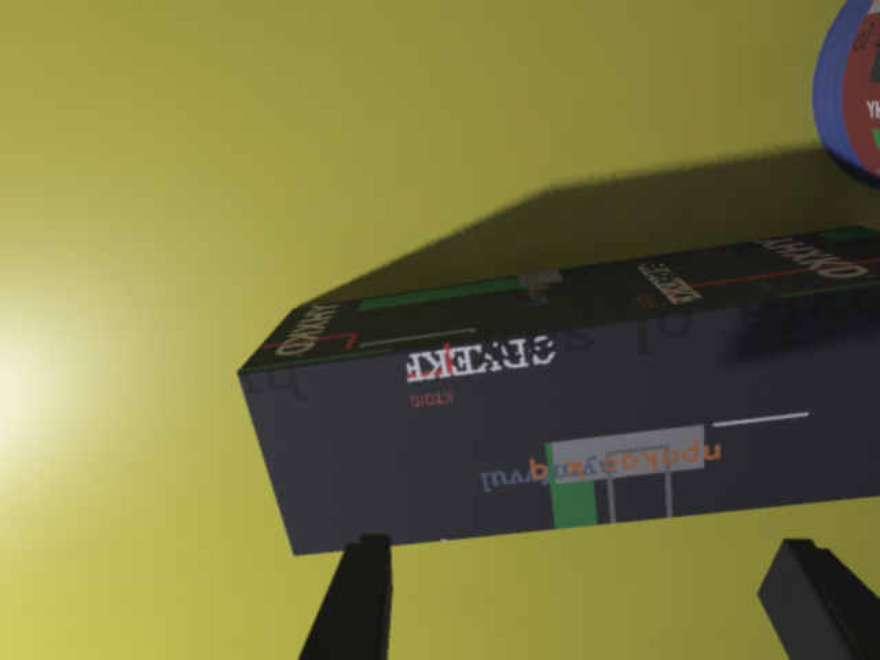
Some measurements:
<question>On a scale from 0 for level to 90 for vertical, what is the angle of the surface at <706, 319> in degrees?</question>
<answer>1</answer>
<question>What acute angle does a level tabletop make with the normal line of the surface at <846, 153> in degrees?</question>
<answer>0</answer>
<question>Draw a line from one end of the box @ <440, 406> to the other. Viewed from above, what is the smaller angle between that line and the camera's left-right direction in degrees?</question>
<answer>10</answer>
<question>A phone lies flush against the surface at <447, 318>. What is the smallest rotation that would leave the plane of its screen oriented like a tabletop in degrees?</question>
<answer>90</answer>
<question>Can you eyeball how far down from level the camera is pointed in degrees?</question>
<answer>69</answer>
